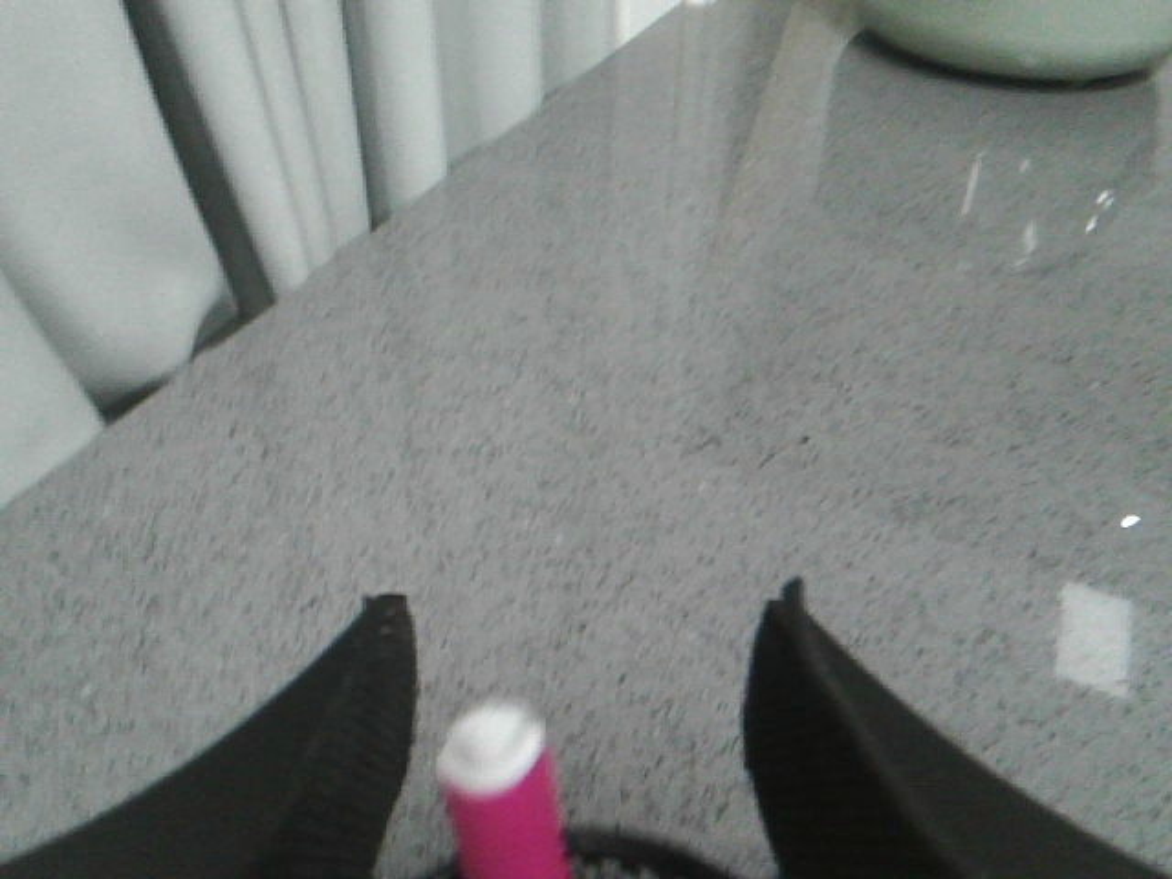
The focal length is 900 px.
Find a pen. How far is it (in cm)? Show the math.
Pixel: (504, 806)
Endpoints: (445, 800), (558, 785)
Size in pixels = √((558 - 445)² + (800 - 785)²) = 114 px
Real size ≈ 1.6 cm
Distance = focal length × real size / size in pixels = 900 × 1.6 / 114 = 12.6 cm
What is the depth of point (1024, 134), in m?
0.57
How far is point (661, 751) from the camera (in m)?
0.26
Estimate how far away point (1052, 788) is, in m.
0.25
